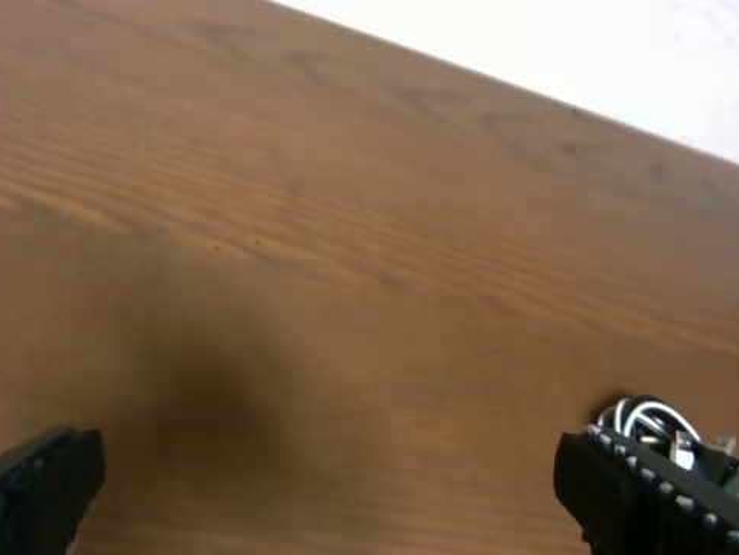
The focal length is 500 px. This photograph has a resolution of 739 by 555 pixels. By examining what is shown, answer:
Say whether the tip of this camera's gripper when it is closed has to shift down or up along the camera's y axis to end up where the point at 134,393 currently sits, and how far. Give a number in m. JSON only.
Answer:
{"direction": "down", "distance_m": 0.023}

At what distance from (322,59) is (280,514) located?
0.409m

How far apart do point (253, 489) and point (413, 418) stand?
100 mm

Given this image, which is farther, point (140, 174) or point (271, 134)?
point (271, 134)

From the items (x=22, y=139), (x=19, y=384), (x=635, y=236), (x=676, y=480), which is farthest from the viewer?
(x=635, y=236)

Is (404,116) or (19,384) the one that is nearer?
(19,384)

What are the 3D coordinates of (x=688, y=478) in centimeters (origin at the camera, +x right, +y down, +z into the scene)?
(4.8, 3.0, 7.8)

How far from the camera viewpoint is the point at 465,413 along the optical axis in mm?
305

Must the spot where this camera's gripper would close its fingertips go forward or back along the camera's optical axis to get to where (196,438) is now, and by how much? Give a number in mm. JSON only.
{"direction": "forward", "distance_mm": 139}

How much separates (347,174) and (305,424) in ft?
0.678

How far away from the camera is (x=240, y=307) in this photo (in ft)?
0.938

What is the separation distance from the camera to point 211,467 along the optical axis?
229 millimetres

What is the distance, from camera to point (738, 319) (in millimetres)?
491

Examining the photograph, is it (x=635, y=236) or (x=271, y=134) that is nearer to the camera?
(x=271, y=134)

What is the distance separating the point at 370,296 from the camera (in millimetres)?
329

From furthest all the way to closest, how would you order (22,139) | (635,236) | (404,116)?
(635,236)
(404,116)
(22,139)

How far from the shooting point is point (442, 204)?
41.9cm

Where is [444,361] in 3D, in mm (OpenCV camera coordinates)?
(47, 53, 322)

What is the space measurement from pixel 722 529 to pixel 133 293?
265 millimetres

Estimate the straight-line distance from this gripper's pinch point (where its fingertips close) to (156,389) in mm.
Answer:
176

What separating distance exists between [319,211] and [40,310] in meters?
0.186

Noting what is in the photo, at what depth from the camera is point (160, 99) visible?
363mm

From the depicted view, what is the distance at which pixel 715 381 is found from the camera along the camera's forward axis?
0.420 m

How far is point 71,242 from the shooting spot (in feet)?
0.873

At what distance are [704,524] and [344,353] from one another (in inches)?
9.30

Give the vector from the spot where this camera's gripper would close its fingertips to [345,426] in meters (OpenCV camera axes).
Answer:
(-0.005, 0.046, 0.174)

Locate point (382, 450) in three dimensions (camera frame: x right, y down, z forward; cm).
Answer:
(0.7, 9.3, 26.9)
